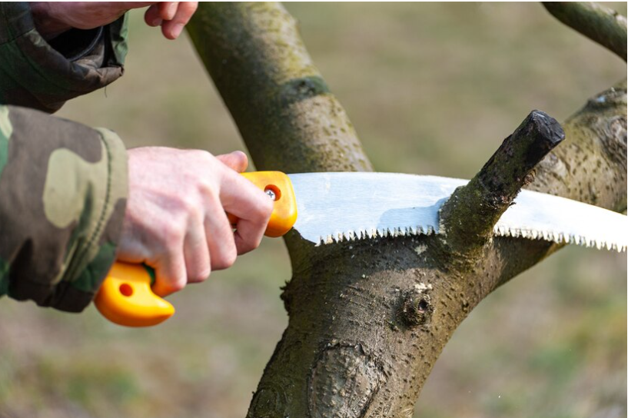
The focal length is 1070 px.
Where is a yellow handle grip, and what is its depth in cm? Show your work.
Pixel: (137, 279)
Edge pixels: (104, 316), (292, 188)
Apparent size = √((292 − 104)² + (316 − 188)²) = 227 px
True size ≈ 13.5 cm
Distance = focal length × true size ÷ apparent size = 1070 × 13.5 ÷ 227 = 63.6 cm
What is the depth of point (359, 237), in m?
0.751
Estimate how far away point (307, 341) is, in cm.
72.0
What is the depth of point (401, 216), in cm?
75.5
